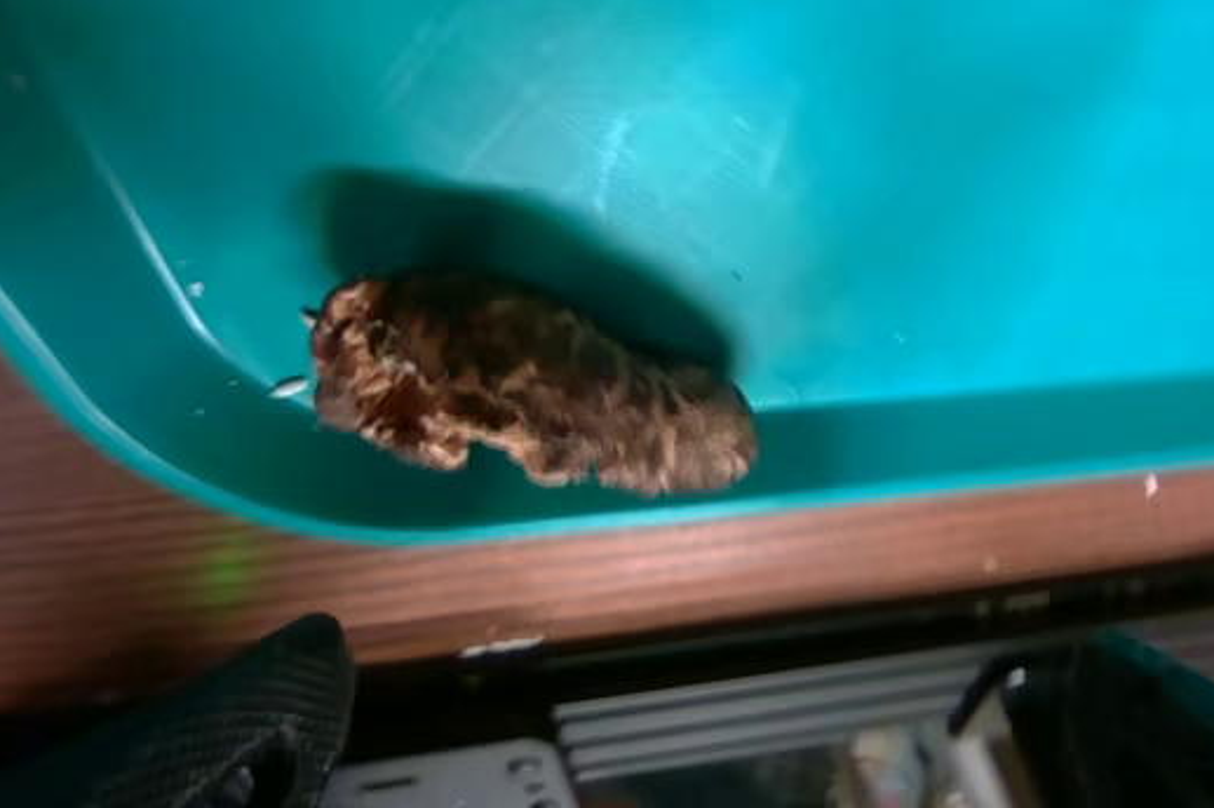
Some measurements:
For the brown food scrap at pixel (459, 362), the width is 0.024 meters.
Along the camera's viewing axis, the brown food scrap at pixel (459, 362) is 0.103 meters out.
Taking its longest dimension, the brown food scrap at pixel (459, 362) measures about 0.068 meters.
